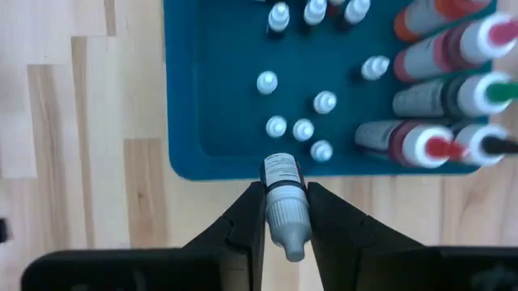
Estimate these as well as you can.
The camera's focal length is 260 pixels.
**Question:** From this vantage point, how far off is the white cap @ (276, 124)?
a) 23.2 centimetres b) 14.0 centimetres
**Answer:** a) 23.2 centimetres

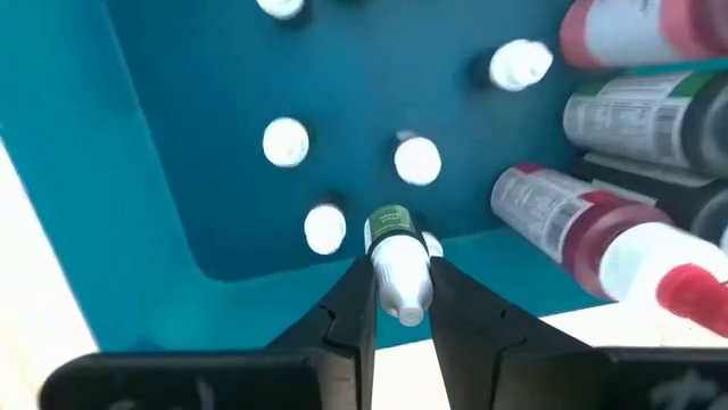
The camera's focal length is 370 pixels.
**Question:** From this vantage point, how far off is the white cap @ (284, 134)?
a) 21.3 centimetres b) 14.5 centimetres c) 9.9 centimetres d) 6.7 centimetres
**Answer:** b) 14.5 centimetres

